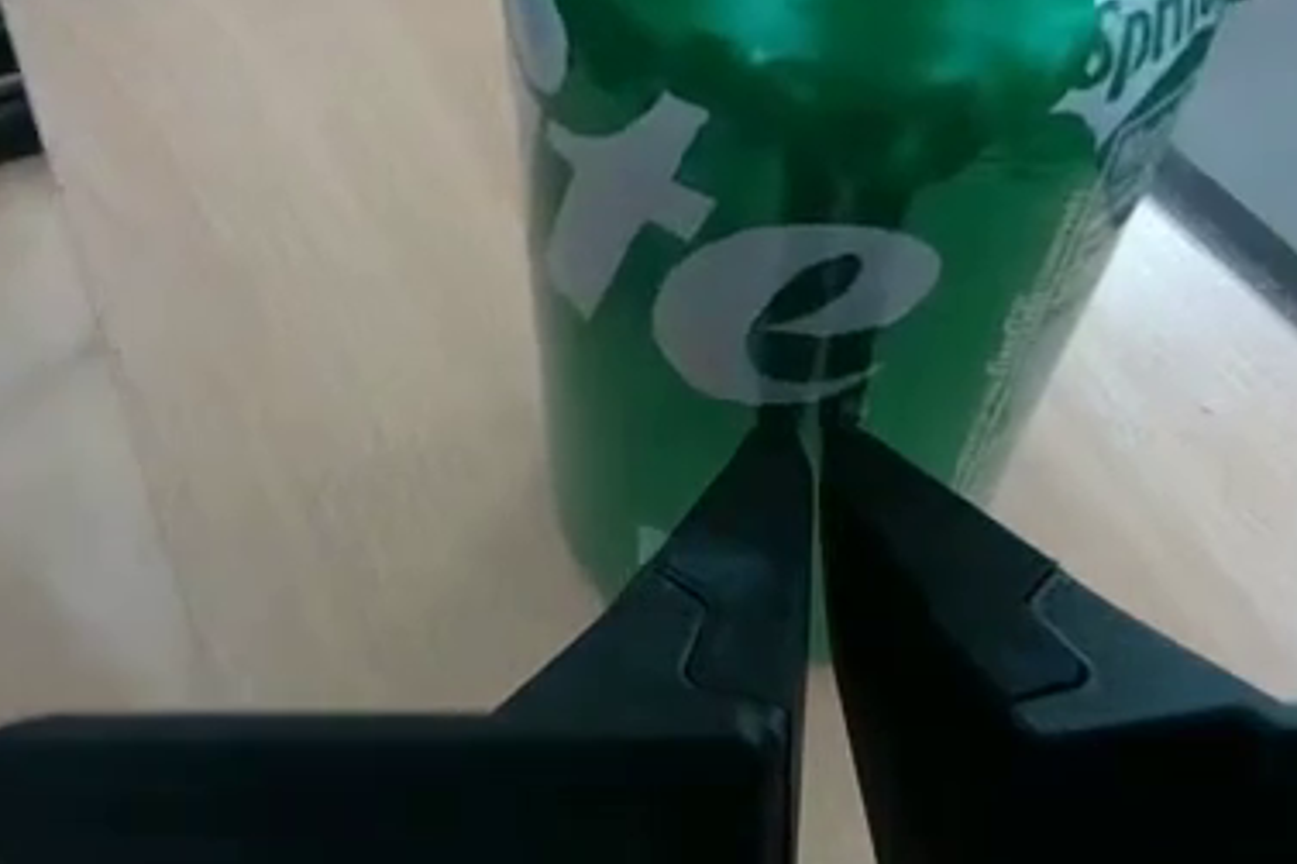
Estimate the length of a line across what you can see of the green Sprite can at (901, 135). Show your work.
Real span ≈ 6.3 cm
Endpoints: (524, 135), (1164, 135)
Span in the image = 1164 − 524 = 640 px
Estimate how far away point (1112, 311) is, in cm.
21.3
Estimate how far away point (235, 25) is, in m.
0.251
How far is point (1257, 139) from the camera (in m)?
1.757
